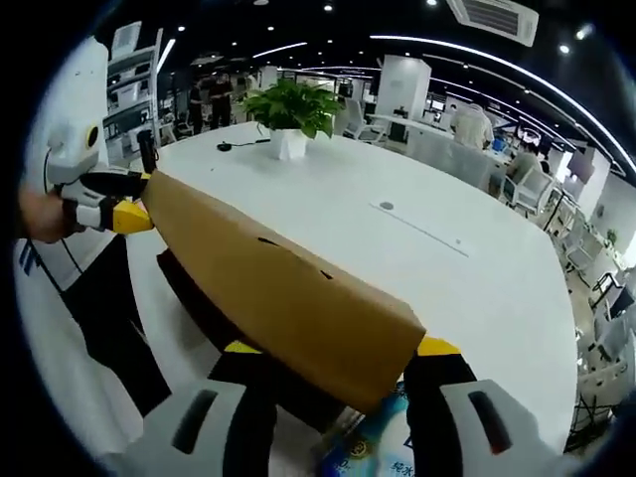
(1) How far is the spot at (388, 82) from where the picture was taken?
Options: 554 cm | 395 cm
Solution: 395 cm
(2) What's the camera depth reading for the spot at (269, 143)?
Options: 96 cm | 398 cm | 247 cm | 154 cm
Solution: 96 cm
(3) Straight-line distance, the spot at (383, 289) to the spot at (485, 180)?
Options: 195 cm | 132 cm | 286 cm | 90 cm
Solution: 286 cm
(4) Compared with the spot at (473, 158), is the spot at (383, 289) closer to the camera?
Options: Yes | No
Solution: Yes
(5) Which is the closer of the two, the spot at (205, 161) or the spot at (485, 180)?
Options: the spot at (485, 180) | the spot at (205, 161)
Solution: the spot at (205, 161)
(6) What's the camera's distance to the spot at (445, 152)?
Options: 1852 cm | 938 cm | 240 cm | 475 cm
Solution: 240 cm
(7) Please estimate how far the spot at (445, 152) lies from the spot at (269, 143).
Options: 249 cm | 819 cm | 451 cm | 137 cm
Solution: 249 cm
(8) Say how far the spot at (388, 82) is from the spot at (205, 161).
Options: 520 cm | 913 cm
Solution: 520 cm
